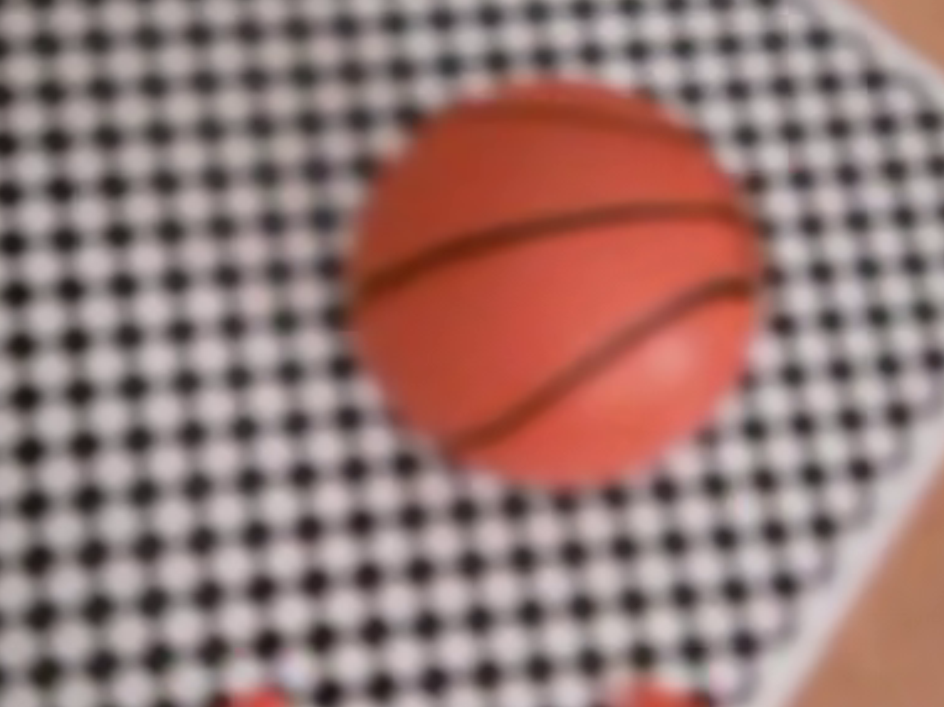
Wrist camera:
<question>How wide do my fingers need to spread to hold the basketball (inches)?</question>
<answer>2.1 in</answer>
<question>How far from the camera would you say the basketball is (inches)?</question>
<answer>4.1 in</answer>
